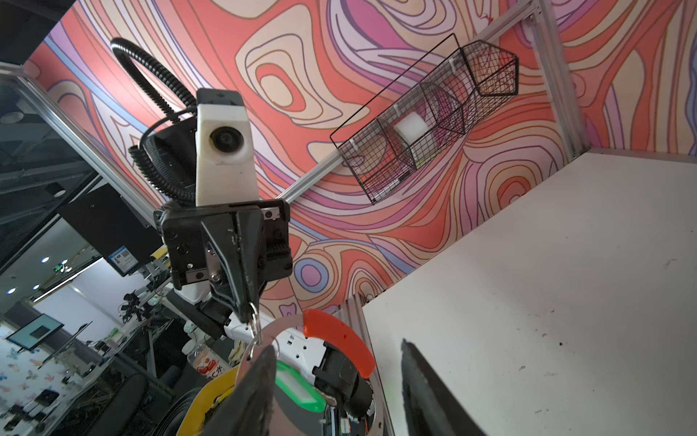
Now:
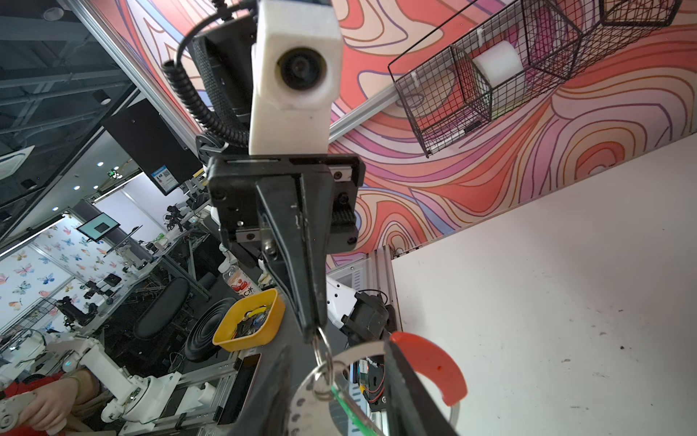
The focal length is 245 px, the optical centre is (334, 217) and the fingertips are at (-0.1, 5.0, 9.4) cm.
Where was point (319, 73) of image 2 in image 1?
[239, 140]
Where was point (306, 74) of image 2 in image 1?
[230, 142]
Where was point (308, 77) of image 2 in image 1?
[232, 143]
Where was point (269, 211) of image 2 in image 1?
[211, 237]
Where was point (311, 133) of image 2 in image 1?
[243, 185]
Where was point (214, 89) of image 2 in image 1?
[163, 170]
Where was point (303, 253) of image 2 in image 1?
[238, 260]
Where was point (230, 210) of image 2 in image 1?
[181, 254]
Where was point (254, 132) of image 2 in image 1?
[199, 186]
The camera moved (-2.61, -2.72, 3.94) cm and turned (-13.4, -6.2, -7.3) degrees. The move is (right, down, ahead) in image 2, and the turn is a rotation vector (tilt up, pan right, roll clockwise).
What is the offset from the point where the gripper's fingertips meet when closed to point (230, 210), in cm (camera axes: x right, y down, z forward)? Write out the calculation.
Same point in image 1: (181, 254)
Lens distortion: small, but non-square pixels can throw off triangulation
Depth ≈ 16.8 cm
Right of the camera = (x − centre x) × depth / focal length = (230 − 334) × 16.8 / 245 = -7.1 cm
Down from the camera = (y − centre y) × depth / focal length = (210 − 217) × 16.8 / 245 = -0.5 cm
Offset = (right, down, depth) − fingertips = (-7.1, -0.5, 16.8) − (-0.1, 5.0, 9.4) = (-7.0, -5.5, 7.4) cm
Between the fingers? no
